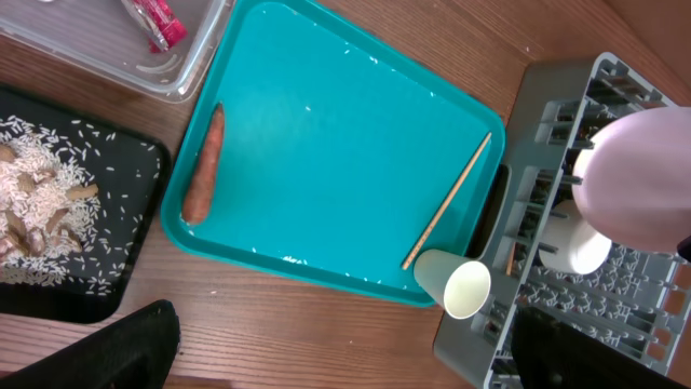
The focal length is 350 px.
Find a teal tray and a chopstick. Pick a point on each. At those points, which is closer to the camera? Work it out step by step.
Teal tray: pixel (356, 133), depth ≈ 44.0 cm
Chopstick: pixel (481, 149), depth ≈ 52.0 cm
Comparison: 44.0 < 52.0
Closer to the camera: teal tray
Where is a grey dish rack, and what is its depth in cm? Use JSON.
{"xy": [577, 93], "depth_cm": 45.9}
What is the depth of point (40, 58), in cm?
30.8
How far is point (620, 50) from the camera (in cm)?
62.0
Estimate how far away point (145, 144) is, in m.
0.35
